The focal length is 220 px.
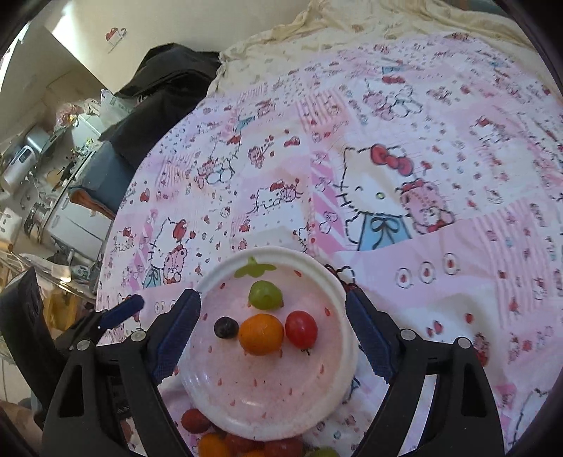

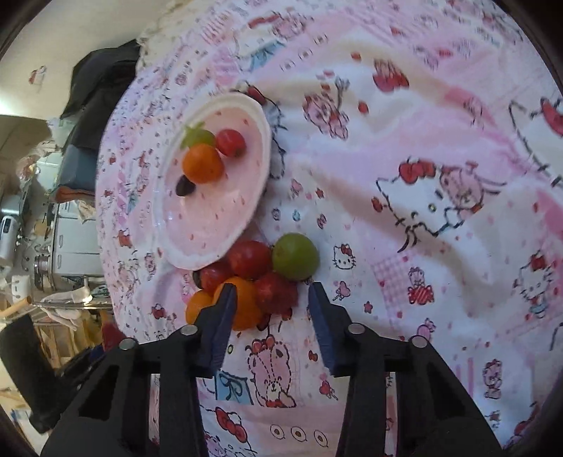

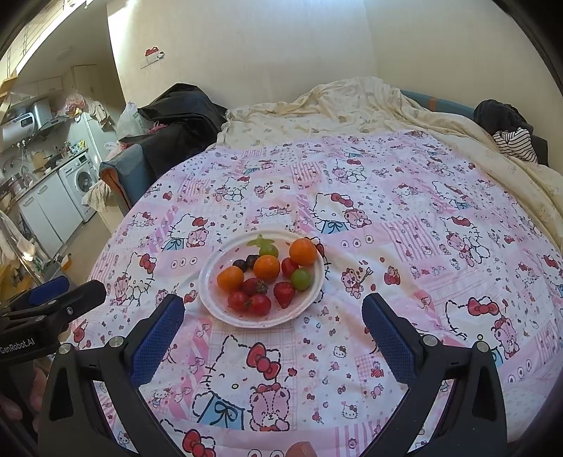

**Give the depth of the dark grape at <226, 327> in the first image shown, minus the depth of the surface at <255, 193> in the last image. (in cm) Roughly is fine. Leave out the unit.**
-34

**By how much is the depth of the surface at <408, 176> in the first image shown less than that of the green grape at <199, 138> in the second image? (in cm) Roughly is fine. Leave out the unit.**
3

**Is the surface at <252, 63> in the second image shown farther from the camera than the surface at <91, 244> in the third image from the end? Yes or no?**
No.

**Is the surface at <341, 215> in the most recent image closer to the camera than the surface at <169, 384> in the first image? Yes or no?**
No.

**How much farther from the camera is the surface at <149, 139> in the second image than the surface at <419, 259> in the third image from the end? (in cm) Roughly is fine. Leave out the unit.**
19

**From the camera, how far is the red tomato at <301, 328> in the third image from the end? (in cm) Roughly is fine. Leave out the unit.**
17

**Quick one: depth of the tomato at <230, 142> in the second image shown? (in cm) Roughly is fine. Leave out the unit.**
20

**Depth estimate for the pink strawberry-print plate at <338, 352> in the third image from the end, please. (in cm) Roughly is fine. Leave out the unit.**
16

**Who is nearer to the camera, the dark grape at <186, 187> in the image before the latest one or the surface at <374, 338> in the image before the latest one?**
surface at <374, 338> in the image before the latest one

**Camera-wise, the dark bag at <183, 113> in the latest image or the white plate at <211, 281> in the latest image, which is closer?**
white plate

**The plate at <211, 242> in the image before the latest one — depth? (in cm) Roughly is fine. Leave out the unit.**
21

